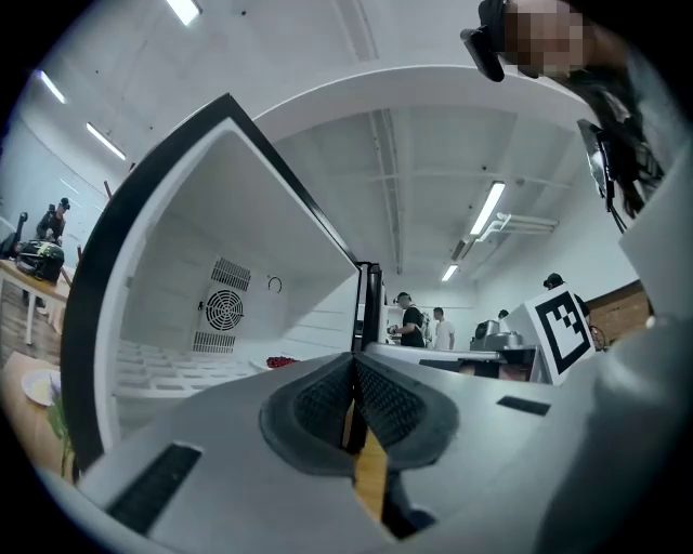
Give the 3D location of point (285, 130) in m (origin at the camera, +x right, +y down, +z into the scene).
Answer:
(-0.391, -0.912, 0.782)

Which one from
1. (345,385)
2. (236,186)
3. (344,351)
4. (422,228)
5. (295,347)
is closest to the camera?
(345,385)

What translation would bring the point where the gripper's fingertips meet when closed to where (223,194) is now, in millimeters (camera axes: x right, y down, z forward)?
(-161, -154, 50)

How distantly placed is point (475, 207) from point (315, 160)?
2.748 m

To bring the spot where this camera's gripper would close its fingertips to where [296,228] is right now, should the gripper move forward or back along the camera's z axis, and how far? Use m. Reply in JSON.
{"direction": "forward", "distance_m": 0.130}

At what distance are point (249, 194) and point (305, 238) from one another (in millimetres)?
114

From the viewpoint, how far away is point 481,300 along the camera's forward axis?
385.3cm

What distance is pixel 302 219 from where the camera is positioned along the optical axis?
22.0 cm

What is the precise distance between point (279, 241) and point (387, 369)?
0.263m

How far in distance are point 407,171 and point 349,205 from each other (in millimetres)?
1189

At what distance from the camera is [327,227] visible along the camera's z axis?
0.259 metres

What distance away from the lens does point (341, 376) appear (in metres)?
0.091

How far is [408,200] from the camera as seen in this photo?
254.1cm

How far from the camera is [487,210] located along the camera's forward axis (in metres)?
1.773

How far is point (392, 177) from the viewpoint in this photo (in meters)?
2.131

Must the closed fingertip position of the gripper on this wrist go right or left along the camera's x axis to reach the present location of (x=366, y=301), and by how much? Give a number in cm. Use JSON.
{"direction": "right", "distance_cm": 3.6}

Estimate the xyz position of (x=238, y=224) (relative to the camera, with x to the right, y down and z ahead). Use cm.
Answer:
(-17.0, -8.1, 22.1)

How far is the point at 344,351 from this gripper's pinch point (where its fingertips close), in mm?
251

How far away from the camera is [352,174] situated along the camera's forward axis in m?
2.260

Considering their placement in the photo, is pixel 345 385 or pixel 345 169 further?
pixel 345 169

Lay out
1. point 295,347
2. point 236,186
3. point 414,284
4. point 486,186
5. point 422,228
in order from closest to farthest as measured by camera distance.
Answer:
point 236,186, point 295,347, point 486,186, point 422,228, point 414,284

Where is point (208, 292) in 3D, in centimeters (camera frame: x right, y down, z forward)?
(-25.4, 3.1, 24.4)

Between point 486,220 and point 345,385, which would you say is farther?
point 486,220

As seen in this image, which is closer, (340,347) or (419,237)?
(340,347)

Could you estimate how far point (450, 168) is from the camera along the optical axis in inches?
71.76

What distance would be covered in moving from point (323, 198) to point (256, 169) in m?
2.952

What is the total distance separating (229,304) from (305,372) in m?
0.286
